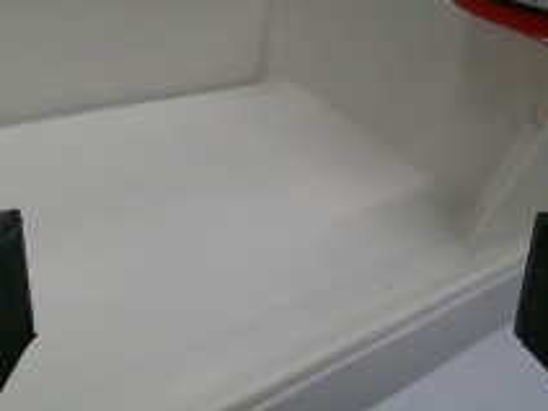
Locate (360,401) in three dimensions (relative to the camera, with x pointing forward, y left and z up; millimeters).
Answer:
(175, -26, -61)

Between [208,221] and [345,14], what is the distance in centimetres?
14.5

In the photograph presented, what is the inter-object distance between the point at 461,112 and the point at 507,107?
22mm

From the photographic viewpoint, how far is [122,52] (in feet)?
0.931

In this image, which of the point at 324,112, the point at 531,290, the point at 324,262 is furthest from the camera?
the point at 324,112

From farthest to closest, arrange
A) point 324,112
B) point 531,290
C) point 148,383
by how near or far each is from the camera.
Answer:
point 324,112
point 148,383
point 531,290

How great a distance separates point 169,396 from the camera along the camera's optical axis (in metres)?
0.168

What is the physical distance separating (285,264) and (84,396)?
0.306 feet

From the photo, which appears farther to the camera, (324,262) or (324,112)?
(324,112)

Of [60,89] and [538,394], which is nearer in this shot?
[538,394]

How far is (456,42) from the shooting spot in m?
0.263

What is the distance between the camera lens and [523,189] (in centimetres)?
22.2

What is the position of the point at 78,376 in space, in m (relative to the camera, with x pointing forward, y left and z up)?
(0.166, 0.060, -0.053)

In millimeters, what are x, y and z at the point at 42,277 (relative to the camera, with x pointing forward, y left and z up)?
(193, 83, -26)

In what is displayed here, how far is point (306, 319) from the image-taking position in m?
0.203

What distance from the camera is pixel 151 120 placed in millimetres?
290

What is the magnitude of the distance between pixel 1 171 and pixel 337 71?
0.185 m

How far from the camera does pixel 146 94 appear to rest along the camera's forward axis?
30.3 centimetres

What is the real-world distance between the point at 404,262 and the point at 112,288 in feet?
0.388

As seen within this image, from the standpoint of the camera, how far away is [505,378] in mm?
199

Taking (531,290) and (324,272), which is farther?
(324,272)

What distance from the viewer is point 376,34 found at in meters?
0.296

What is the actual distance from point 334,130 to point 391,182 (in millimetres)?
49
